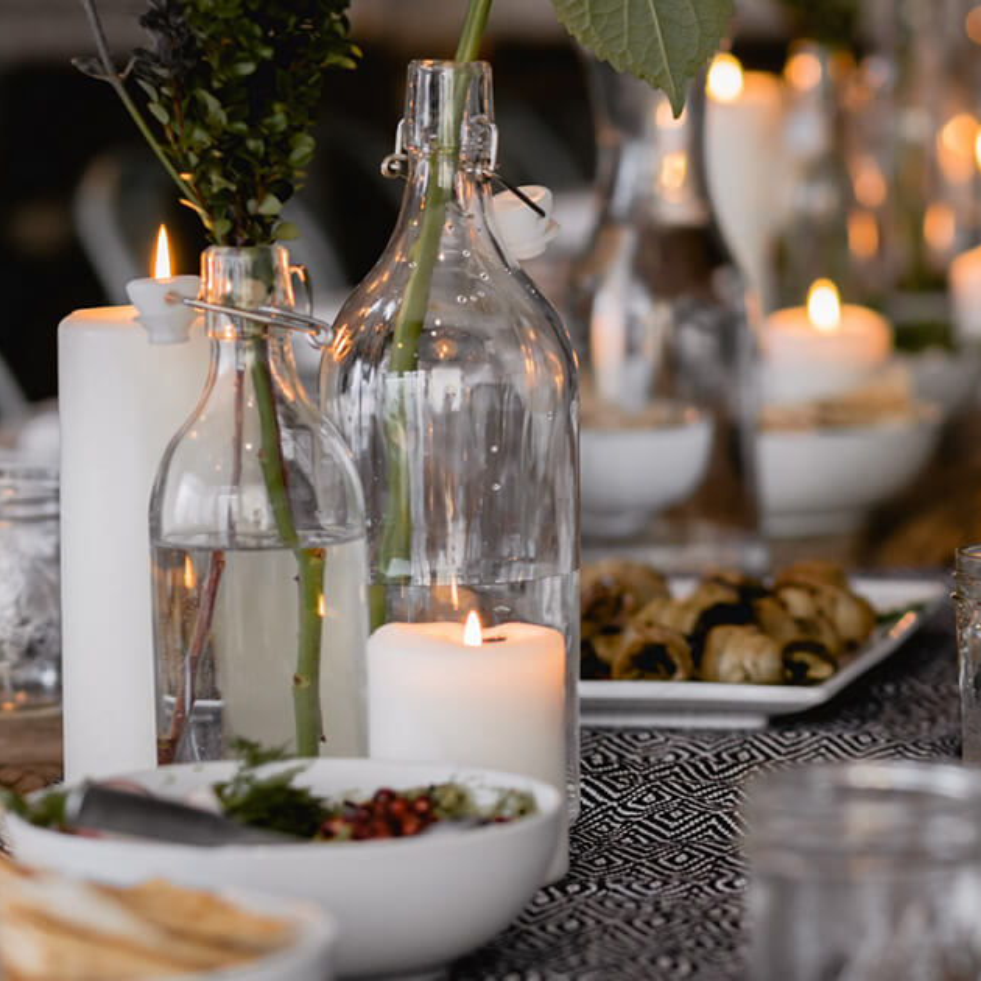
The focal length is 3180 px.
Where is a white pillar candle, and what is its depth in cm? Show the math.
Pixel: (111, 525)
Opposite edges: (101, 773), (125, 310)
Size in pixels = √((125 − 101)² + (773 − 310)²) = 464 px
Physical size ≈ 19.9 cm
Depth = focal length × physical size ÷ size in pixels = 3180 × 19.9 ÷ 464 = 136.4 cm
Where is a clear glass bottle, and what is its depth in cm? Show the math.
Pixel: (458, 397)
Opposite edges: (421, 61), (570, 790)
Size in pixels = √((570 − 421)² + (790 − 61)²) = 744 px
Physical size ≈ 31.2 cm
Depth = focal length × physical size ÷ size in pixels = 3180 × 31.2 ÷ 744 = 133.4 cm
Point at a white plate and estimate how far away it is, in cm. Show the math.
Pixel: (759, 698)
Opposite edges: (587, 723), (945, 598)
Size in pixels = √((945 − 587)² + (723 − 598)²) = 379 px
Physical size ≈ 18.5 cm
Depth = focal length × physical size ÷ size in pixels = 3180 × 18.5 ÷ 379 = 155.2 cm
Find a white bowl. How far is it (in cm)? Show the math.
Pixel: (836, 472)
Opposite edges: (759, 500), (938, 435)
Size in pixels = √((938 − 759)² + (500 − 435)²) = 190 px
Physical size ≈ 13.7 cm
Depth = focal length × physical size ÷ size in pixels = 3180 × 13.7 ÷ 190 = 229.3 cm
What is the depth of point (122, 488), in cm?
136.3
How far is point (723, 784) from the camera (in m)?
1.43
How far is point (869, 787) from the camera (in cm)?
107.7
